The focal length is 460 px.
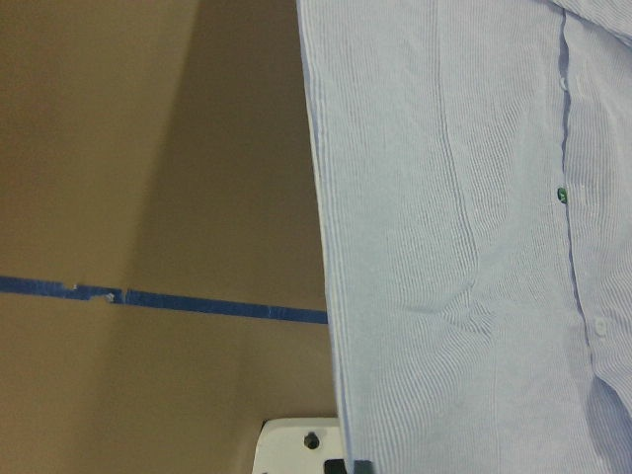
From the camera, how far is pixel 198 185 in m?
0.307

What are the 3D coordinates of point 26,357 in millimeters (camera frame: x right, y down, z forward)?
(-183, 74, 288)

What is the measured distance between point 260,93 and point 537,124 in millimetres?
192

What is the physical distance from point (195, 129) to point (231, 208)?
0.057 m

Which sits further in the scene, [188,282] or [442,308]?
[188,282]

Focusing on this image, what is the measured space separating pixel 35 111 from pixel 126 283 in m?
0.117

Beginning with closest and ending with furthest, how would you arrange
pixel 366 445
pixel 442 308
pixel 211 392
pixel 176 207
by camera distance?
1. pixel 366 445
2. pixel 442 308
3. pixel 176 207
4. pixel 211 392

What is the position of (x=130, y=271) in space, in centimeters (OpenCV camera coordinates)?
(-12.1, 2.0, 30.1)

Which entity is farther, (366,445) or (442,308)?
(442,308)

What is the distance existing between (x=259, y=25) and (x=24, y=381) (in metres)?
0.275

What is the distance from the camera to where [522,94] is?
317mm

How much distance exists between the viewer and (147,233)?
0.987ft

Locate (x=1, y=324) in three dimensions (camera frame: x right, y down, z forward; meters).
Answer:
(-0.194, 0.052, 0.281)

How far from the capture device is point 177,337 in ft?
1.040

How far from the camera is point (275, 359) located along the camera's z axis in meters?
0.342

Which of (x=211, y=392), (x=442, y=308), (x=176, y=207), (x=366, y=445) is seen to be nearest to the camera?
(x=366, y=445)

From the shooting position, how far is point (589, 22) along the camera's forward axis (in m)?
0.346

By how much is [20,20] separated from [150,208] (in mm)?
129

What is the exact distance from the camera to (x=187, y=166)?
0.303m

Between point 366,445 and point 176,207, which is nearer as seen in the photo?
point 366,445

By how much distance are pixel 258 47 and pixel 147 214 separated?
13.3cm

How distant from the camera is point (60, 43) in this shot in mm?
270

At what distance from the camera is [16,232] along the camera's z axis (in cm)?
27.7
